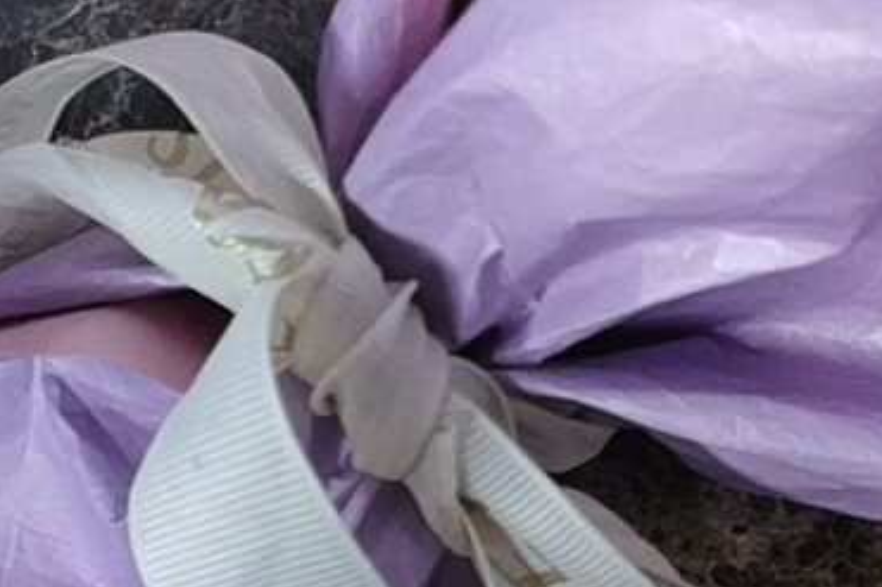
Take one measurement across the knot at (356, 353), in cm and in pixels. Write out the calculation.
Physical size: about 1.7 cm
Opposite edges: (303, 313), (440, 417)
Size in pixels = sqrt((440 - 303)^2 + (417 - 313)^2) = 172 px
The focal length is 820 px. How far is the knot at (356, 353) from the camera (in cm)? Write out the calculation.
Depth = focal length * physical size / size in pixels = 820 * 1.7 / 172 = 8.1 cm
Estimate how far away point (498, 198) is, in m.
0.070
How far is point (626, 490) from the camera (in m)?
0.119
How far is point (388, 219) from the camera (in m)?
0.081
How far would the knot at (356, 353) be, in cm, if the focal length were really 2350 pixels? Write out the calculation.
Depth = focal length * physical size / size in pixels = 2350 * 1.7 / 172 = 23.2 cm
